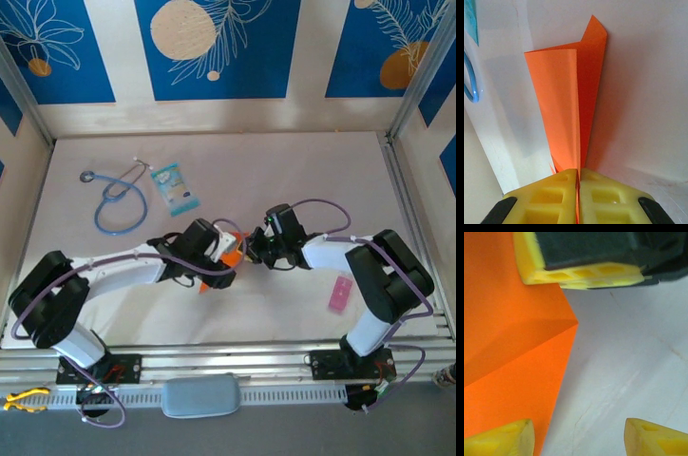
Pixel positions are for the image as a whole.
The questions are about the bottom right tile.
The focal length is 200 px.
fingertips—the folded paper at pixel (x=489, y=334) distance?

7.0 centimetres in a straight line.

